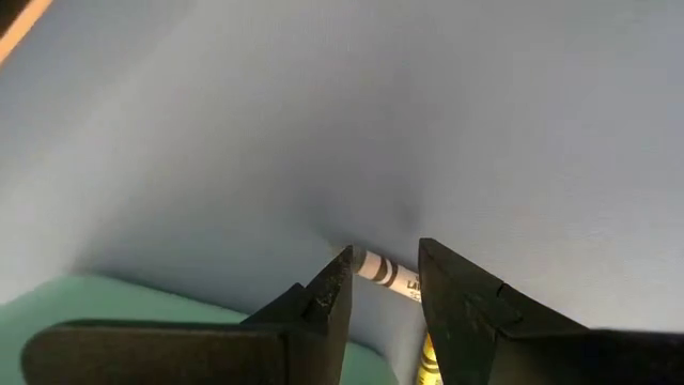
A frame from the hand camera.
* **point x=206, y=295 depth:** 12.7 centimeters
* **point x=313, y=176 depth:** 10.7 centimeters
* **point x=12, y=124 depth:** 10.4 centimeters
* **point x=627, y=153 depth:** 10.0 centimeters
* **point x=517, y=248 depth:** 11.4 centimeters
